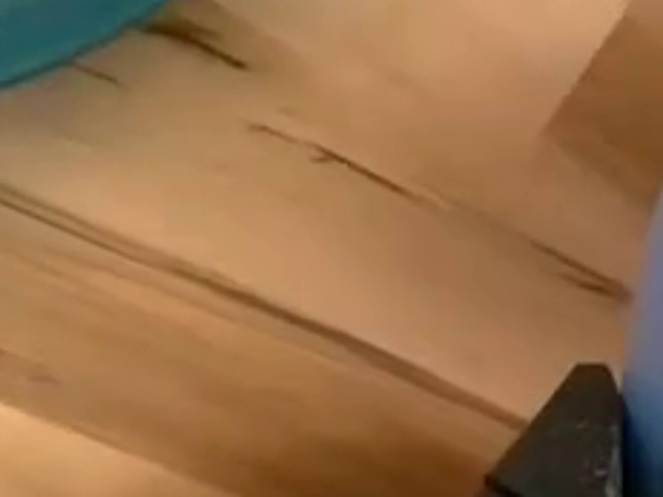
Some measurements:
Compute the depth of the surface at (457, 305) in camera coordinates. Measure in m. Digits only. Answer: 0.202
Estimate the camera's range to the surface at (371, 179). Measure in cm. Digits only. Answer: 19.1
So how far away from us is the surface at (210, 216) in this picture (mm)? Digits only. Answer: 191
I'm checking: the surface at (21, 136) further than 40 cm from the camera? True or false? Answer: false
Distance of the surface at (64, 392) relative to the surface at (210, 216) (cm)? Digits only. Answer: 4.6
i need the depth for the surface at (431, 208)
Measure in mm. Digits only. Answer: 193
